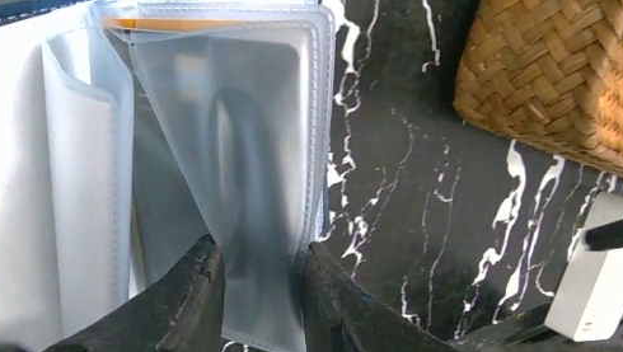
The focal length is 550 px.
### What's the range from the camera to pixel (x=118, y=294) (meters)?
0.14 m.

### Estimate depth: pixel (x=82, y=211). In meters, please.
0.13 m.

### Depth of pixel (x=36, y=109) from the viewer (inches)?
5 in.

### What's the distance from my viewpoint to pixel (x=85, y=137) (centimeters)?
12 cm.

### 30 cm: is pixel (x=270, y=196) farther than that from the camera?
No.

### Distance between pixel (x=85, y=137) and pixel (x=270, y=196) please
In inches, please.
2 in.

